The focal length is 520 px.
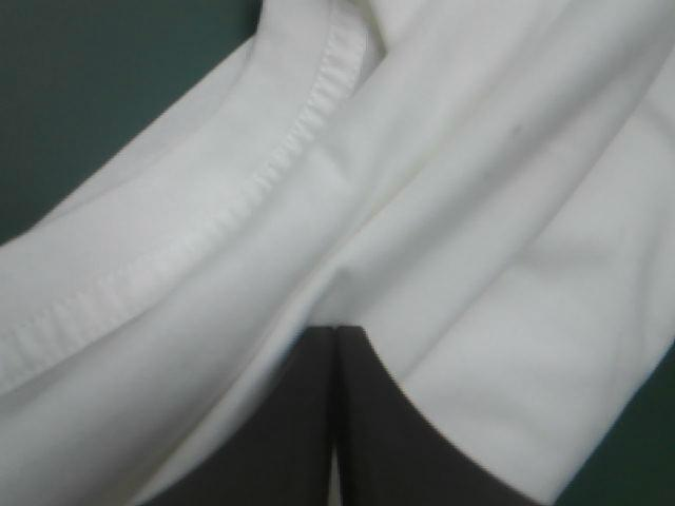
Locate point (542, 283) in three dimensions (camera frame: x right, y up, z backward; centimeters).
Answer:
(5.8, -1.6, -14.5)

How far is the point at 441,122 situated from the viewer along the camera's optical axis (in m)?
0.135

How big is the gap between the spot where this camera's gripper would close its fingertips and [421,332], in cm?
2.3

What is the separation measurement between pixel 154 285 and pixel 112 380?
20 mm

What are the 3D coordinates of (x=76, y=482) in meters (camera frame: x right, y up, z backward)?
(-0.050, -0.050, -0.102)

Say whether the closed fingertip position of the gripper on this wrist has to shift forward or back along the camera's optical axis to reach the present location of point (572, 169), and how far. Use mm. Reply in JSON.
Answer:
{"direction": "forward", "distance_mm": 29}

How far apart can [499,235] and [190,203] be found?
7.9cm

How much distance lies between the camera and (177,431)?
0.111m

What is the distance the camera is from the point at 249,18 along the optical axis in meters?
0.130

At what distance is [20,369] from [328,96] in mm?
89

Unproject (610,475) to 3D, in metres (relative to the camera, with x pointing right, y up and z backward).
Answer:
(0.082, -0.074, -0.156)

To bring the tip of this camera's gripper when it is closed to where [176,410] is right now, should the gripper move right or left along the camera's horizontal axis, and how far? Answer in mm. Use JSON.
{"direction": "left", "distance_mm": 34}

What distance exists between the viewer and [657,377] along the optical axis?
0.165 metres

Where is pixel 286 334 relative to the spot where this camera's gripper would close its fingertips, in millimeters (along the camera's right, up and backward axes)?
(-12, 7, 3)

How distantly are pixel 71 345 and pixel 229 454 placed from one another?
0.168 ft

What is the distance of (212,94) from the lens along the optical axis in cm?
12.5

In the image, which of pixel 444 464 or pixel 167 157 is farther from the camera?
pixel 167 157

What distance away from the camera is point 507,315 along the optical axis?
140mm

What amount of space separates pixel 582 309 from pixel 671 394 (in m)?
0.051

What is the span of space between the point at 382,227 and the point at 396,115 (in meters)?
0.029

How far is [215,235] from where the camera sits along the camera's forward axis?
11.5 cm

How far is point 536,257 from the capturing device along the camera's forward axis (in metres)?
0.147

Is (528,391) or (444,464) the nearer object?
(444,464)

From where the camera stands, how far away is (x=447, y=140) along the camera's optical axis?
0.441 feet

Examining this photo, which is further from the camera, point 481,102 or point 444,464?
point 481,102
